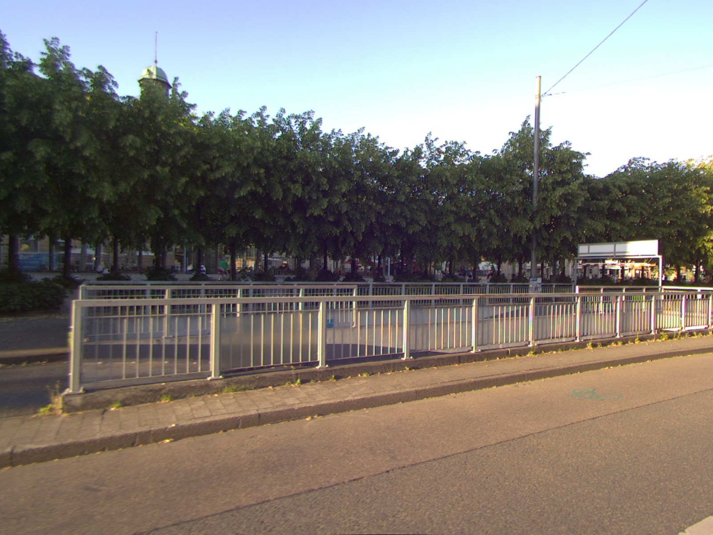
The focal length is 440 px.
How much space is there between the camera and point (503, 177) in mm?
20689

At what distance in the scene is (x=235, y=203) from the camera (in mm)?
16606

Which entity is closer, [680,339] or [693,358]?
[693,358]

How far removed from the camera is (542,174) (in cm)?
2080

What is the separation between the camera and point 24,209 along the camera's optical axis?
12703mm

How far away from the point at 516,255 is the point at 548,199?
17.3 ft

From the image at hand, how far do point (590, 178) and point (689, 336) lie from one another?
1400cm

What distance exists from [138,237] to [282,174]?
5.37 metres

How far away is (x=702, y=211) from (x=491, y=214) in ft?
40.4

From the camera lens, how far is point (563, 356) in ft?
24.2

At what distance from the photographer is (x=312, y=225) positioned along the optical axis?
691 inches

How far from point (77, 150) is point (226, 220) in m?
5.01

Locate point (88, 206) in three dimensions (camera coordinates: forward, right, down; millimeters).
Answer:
(13247, -7683, -1688)

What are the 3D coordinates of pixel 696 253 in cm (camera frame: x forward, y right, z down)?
(2317, 1897, -75)

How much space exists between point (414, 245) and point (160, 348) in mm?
13400

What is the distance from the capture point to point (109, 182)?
14.2 meters

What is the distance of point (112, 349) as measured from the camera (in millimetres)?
8212

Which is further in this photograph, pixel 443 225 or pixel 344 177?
pixel 443 225

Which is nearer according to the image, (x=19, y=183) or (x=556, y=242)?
(x=19, y=183)

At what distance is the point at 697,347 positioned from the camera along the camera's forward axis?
8854mm

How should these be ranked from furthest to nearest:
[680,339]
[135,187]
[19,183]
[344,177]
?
1. [344,177]
2. [135,187]
3. [19,183]
4. [680,339]

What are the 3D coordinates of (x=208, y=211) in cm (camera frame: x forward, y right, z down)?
(1900, -619, -224)

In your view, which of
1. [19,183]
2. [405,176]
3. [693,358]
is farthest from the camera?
[405,176]
